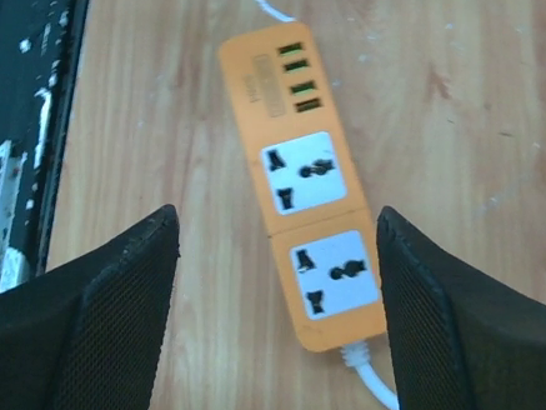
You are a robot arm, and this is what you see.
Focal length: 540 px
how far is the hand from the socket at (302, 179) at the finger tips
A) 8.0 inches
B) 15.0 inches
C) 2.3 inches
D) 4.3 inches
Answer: D
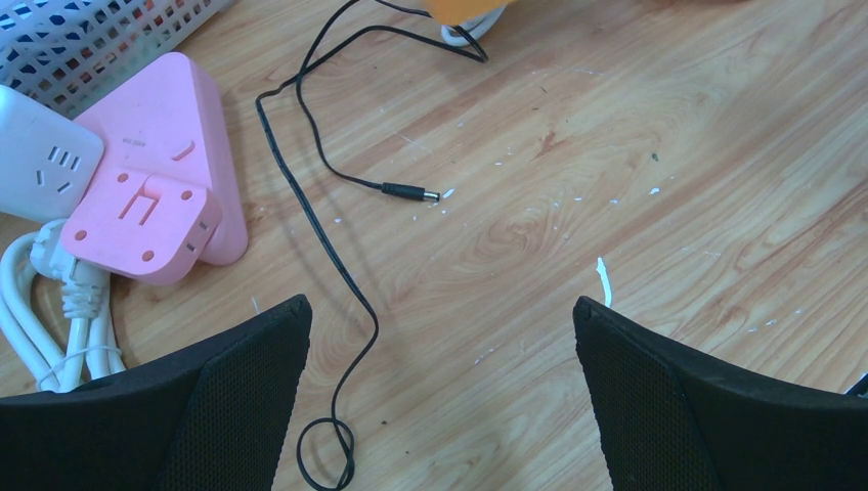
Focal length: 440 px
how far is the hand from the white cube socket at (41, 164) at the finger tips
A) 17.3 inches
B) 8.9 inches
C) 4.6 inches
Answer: B
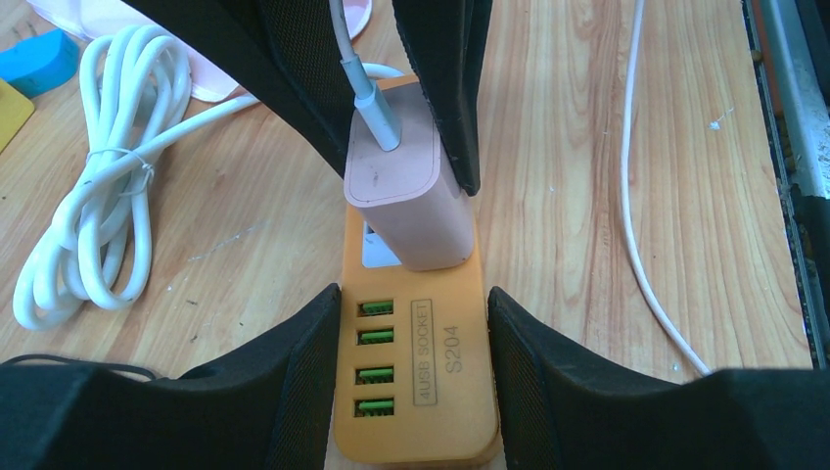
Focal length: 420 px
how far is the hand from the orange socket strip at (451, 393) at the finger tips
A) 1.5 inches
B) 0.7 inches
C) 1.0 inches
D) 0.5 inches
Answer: A
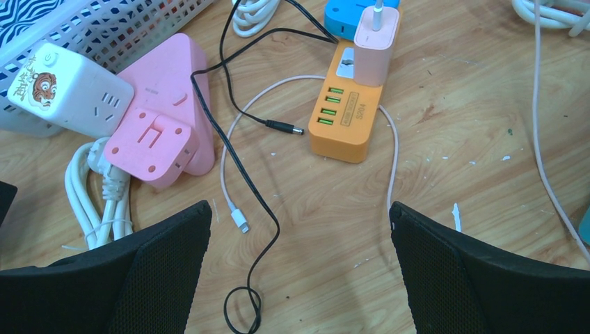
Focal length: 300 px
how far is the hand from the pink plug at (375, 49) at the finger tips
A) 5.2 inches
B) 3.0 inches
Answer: A
